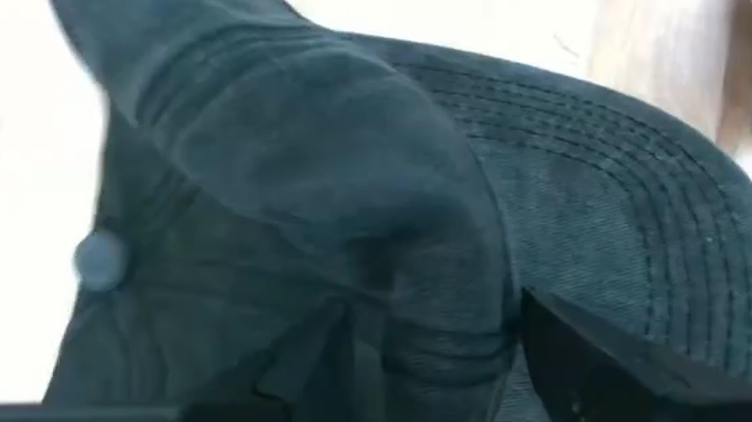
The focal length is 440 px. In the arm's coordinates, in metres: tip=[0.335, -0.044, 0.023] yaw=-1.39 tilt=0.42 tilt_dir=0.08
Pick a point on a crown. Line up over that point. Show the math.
Crown: at (429, 314)
Where the gripper would land: (433, 300)
Offset right in the picture ≈ -0.003 m
Offset up in the picture ≈ -0.001 m
Picture right, in the arm's axes = (cos(yaw), sin(yaw)) = (cos(-1.39), sin(-1.39)) = (0.180, -0.984)
Picture up, in the arm's axes = (-sin(yaw), cos(yaw)) = (0.984, 0.180)
Move = offset right * picture right + offset up * picture up = -0.003 * (0.180, -0.984) + (-0.001) * (0.984, 0.180) = (-0.002, 0.003) m
Target = tip + move = (0.335, -0.044) + (-0.002, 0.003) = (0.333, -0.041) m
Length of the move = sqrt((-0.002)^2 + 0.003^2) = 0.004 m
Already lined up (within 0.02 m)? 0.004 < 0.02, so yes
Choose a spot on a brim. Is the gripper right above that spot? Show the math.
Brim: at (661, 208)
Where the gripper would land: (433, 300)
Offset right in the picture ≈ 0.061 m
Offset up in the picture ≈ 0.024 m
Picture right, in the arm's axes = (cos(yaw), sin(yaw)) = (cos(-1.39), sin(-1.39)) = (0.180, -0.984)
Picture up, in the arm's axes = (-sin(yaw), cos(yaw)) = (0.984, 0.180)
Move = offset right * picture right + offset up * picture up = 0.061 * (0.180, -0.984) + 0.024 * (0.984, 0.180) = (0.035, -0.056) m
Target = tip + move = (0.335, -0.044) + (0.035, -0.056) = (0.370, -0.100) m
Length of the move = sqrt(0.035^2 + (-0.056)^2) = 0.066 m
Lined up (within 0.02 m)? 0.066 >= 0.02, so no
